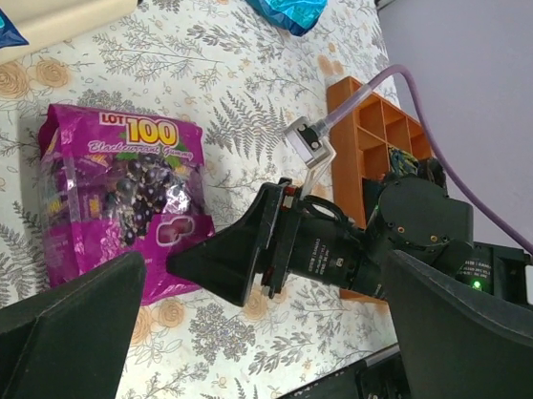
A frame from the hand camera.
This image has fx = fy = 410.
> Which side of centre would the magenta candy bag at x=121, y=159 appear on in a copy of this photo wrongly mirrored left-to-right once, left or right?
right
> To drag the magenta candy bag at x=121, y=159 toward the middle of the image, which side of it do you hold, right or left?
right
